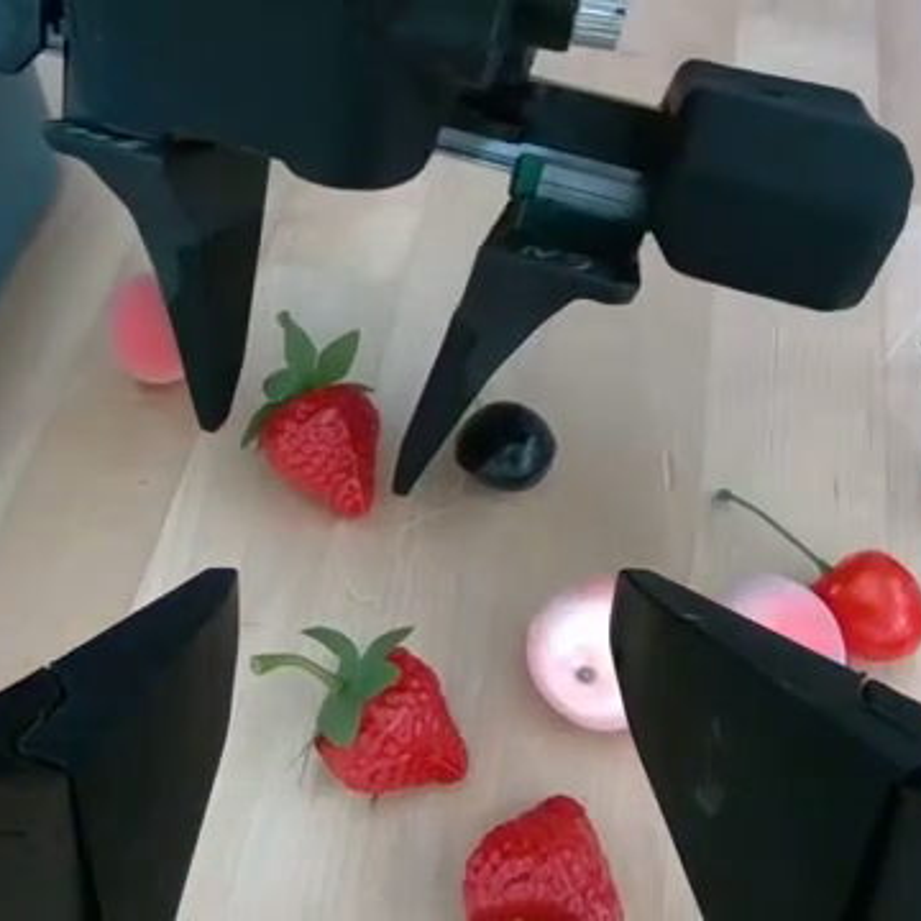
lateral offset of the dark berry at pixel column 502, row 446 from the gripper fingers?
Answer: 2.8 cm right
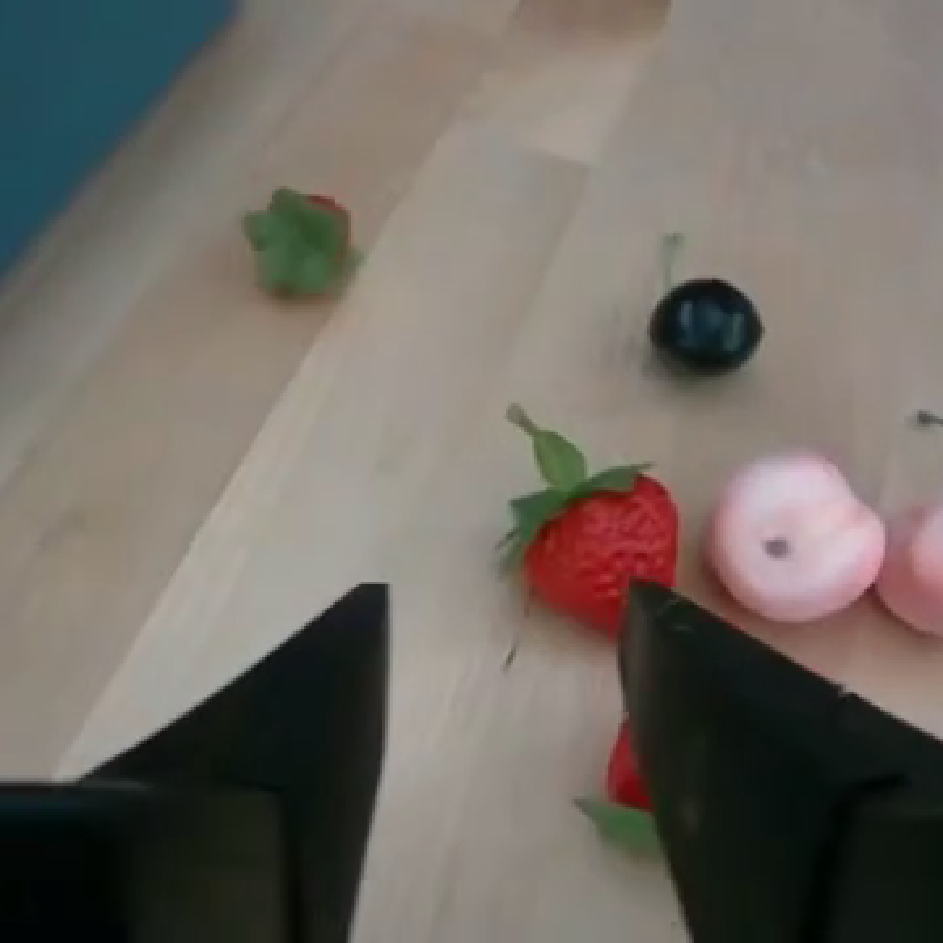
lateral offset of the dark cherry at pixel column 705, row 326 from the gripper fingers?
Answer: 5.4 cm right
